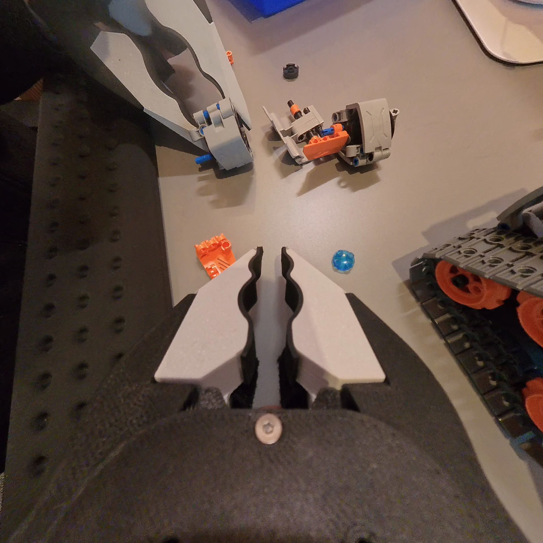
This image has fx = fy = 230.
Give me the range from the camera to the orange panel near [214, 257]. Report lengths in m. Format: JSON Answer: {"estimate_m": 0.172}
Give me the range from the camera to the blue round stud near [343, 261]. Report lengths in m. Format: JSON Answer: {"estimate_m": 0.162}
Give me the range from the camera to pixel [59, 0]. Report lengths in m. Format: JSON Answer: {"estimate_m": 0.136}
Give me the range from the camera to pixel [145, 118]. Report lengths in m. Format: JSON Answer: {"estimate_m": 0.214}
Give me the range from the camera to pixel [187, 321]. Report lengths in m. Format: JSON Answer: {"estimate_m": 0.081}
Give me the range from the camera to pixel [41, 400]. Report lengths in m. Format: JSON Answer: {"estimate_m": 0.133}
